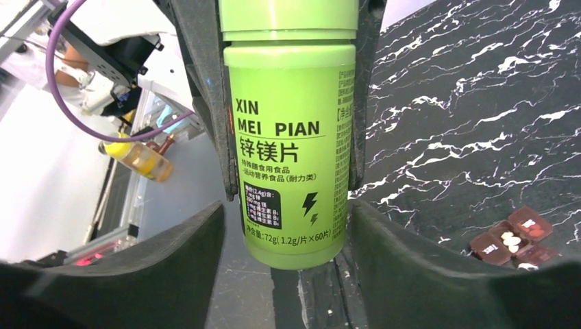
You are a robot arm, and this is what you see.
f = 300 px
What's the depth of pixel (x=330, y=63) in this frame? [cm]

Approx. 9.1 centimeters

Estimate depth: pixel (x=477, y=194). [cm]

Approx. 42.8 centimeters

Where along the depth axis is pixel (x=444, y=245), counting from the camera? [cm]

Approx. 41.7 centimeters

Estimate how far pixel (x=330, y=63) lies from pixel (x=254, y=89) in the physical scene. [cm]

Approx. 2.5 centimeters

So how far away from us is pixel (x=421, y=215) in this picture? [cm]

Approx. 45.2 centimeters

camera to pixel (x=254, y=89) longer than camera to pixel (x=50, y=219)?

No

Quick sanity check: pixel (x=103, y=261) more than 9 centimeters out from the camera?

No

